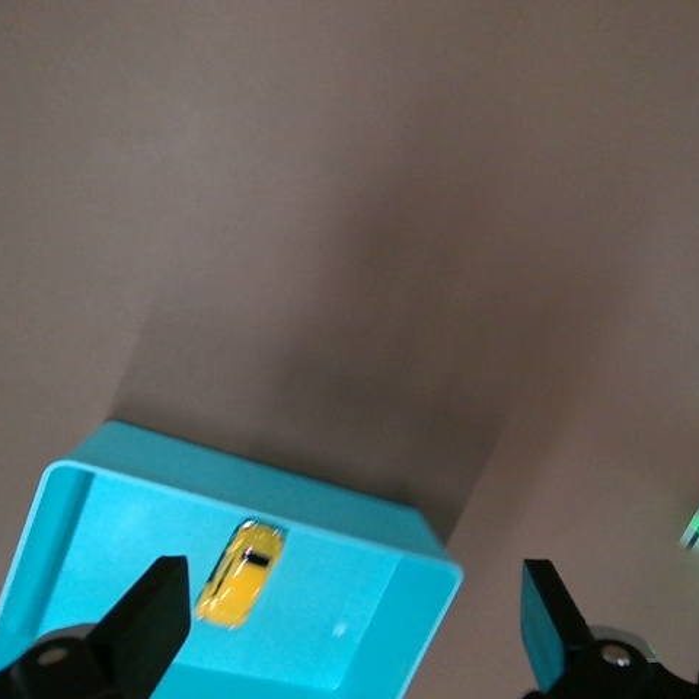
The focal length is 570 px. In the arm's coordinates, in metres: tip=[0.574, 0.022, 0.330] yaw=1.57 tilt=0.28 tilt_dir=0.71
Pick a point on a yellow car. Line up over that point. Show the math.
Yellow car: at (235, 586)
Spot straight below the gripper: (308, 316)
Error right in the image ≈ -0.082 m
Error up in the image ≈ -0.235 m
Image right, in the arm's axes = (cos(yaw), sin(yaw)) = (cos(1.57), sin(1.57)) = (0.001, 1.000)
Image up, in the arm's axes = (-sin(yaw), cos(yaw)) = (-1.000, 0.001)
Move = error right × image right + error up × image up = -0.082 × (0.001, 1.000) + (-0.235) × (-1.000, 0.001) = (0.235, -0.082) m
Goal = tip + move = (0.574, 0.022) + (0.235, -0.082) = (0.809, -0.060) m
Length of the move = √(0.235² + (-0.082)²) = 0.249 m
Already lined up (within 0.02 m)? 0.249 ≥ 0.02, so no
